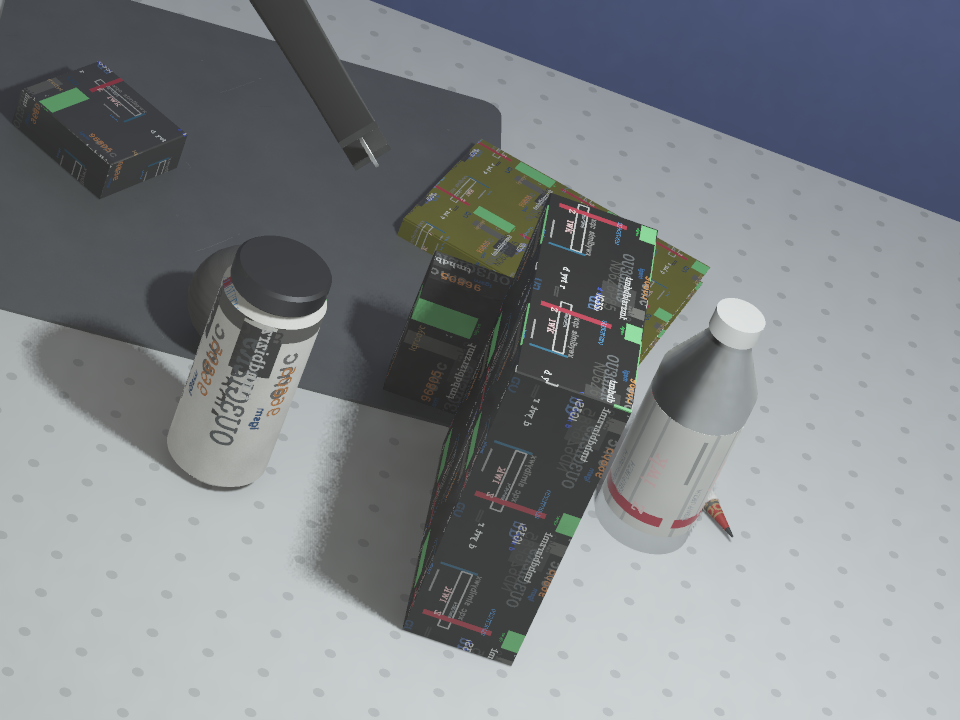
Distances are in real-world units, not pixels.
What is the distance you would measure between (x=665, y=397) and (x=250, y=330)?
0.841 ft

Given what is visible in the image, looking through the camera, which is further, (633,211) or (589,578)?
(633,211)

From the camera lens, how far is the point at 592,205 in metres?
2.113

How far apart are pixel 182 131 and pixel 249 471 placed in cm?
29.5

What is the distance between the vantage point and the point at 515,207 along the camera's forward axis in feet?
6.833

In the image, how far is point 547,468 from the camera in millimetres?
1687

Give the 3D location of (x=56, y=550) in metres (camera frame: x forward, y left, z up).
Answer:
(1.732, 0.233, -0.105)

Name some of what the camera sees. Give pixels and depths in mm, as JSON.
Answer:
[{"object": "bottle", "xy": [683, 433], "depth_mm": 1830}]

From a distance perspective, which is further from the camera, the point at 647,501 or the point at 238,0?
the point at 238,0

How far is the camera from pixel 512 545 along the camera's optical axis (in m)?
1.723

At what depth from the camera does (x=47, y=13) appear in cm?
210.4

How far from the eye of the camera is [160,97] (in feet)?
6.803

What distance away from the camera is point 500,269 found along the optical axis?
6.648ft

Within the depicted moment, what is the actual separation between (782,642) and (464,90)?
52.2cm

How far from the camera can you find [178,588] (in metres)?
1.740

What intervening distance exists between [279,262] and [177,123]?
1.131ft

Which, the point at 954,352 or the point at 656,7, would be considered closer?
the point at 954,352

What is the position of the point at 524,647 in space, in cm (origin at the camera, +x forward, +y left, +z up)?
(179.3, -2.5, -16.4)
